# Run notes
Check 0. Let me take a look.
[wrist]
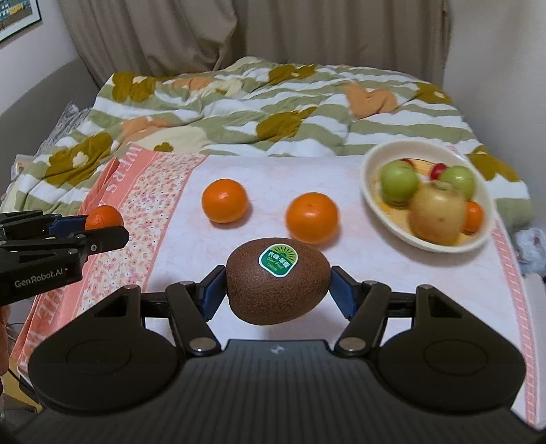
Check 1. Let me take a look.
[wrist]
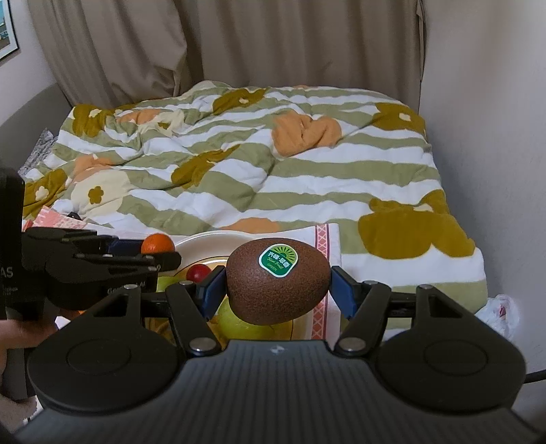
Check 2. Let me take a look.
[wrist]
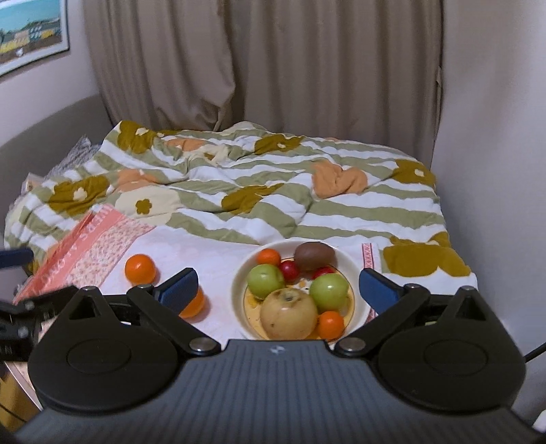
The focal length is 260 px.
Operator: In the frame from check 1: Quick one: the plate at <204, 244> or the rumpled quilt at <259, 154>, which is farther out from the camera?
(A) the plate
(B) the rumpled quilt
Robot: (B) the rumpled quilt
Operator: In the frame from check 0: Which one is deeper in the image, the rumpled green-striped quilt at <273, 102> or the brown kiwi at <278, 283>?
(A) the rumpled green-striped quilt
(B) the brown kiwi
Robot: (A) the rumpled green-striped quilt
